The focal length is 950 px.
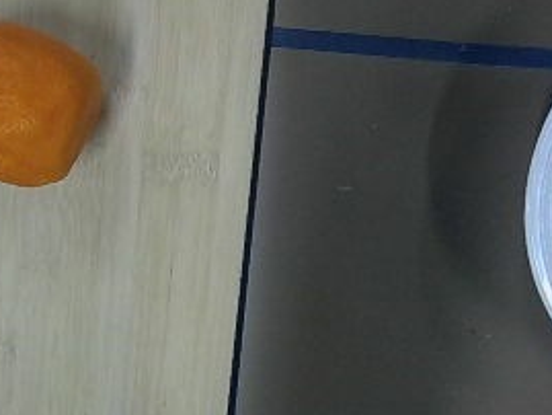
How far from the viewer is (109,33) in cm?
46.9

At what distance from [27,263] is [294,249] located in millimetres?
139

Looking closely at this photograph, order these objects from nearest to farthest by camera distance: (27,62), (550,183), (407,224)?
1. (27,62)
2. (550,183)
3. (407,224)

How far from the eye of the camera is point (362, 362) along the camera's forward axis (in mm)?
516

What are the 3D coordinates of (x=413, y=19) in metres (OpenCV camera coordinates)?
(0.068, -0.094, 0.477)

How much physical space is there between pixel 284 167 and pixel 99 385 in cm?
15.2

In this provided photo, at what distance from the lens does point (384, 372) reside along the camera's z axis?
0.518 m

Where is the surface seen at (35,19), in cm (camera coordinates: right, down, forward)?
(-11.9, -9.3, 46.6)

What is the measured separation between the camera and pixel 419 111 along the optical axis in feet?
1.599

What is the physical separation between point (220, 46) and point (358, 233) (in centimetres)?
12.1

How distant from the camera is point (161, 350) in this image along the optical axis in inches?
19.83

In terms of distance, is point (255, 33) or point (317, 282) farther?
point (317, 282)

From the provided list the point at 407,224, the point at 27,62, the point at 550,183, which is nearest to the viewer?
the point at 27,62

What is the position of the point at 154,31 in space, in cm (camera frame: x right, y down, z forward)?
(-6.0, -8.7, 46.9)

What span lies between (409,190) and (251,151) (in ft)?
0.278

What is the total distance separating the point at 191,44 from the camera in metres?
0.471

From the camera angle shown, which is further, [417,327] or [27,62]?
[417,327]

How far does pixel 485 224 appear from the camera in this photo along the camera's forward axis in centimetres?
50.2

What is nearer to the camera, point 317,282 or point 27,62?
point 27,62

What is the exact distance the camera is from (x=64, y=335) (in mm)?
500

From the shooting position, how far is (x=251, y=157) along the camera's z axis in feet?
1.591

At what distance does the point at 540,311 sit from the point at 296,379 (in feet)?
0.443

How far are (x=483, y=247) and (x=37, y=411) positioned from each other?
0.252m
